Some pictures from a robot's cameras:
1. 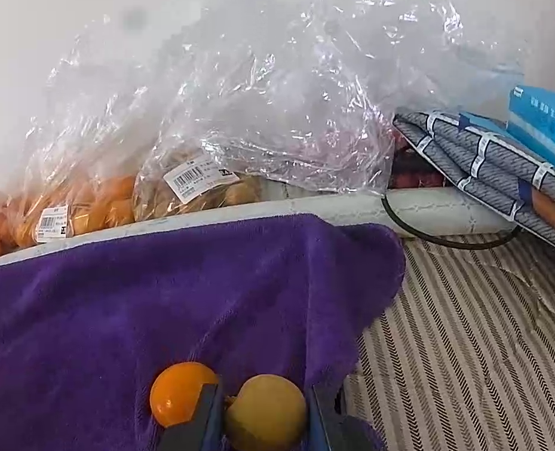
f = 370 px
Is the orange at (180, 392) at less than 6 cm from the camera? no
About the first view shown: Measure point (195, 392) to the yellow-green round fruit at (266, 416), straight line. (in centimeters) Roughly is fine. 5 cm
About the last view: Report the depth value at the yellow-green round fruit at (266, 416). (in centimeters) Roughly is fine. 10 cm
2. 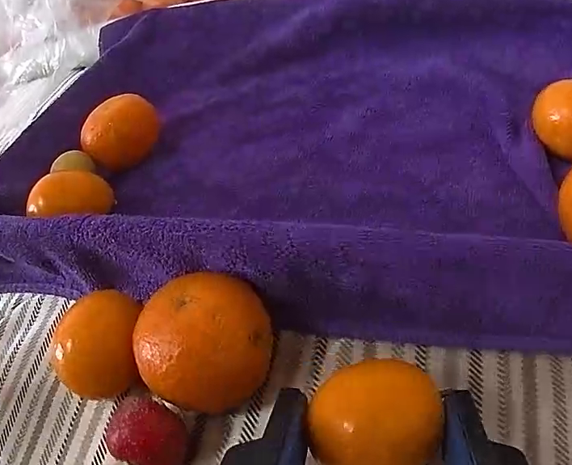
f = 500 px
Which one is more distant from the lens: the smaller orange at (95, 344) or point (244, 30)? point (244, 30)
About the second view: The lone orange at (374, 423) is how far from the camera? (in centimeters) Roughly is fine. 10 cm
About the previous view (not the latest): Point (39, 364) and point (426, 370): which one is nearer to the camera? point (426, 370)
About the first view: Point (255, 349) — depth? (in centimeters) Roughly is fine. 18 cm
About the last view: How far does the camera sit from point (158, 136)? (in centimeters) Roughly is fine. 24 cm
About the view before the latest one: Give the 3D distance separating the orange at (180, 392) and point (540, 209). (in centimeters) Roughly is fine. 23 cm
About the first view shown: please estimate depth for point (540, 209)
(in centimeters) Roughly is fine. 18 cm
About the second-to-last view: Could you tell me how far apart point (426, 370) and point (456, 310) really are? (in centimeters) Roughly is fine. 5 cm
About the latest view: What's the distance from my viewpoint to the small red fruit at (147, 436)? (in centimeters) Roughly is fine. 12 cm
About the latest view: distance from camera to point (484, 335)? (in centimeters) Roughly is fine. 13 cm
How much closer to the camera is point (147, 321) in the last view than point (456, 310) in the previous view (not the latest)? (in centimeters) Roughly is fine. 6 cm
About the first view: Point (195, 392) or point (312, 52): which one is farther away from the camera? point (312, 52)
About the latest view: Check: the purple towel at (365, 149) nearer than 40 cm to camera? yes
